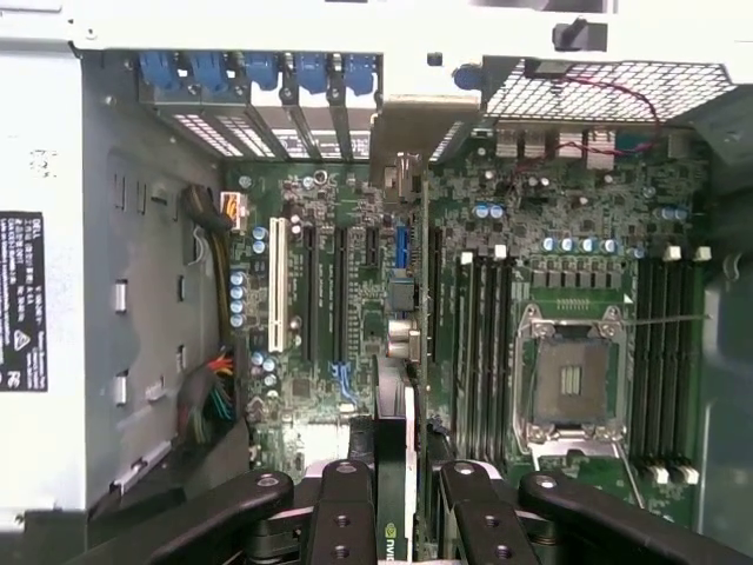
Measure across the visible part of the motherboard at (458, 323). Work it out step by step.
Actual span ≈ 31.7 cm
Edges: (230, 311), (699, 336)
Apparent span = √((699 - 230)² + (336 - 311)²) = 470 px
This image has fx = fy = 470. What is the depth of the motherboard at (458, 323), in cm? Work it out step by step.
Depth = focal length · actual span / apparent span = 470 · 31.7 / 470 = 31.7 cm
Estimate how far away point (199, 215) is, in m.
0.244
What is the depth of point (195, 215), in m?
0.244
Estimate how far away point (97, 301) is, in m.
0.173
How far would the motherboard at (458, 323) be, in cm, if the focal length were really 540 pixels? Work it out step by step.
Depth = focal length · actual span / apparent span = 540 · 31.7 / 470 = 36.4 cm
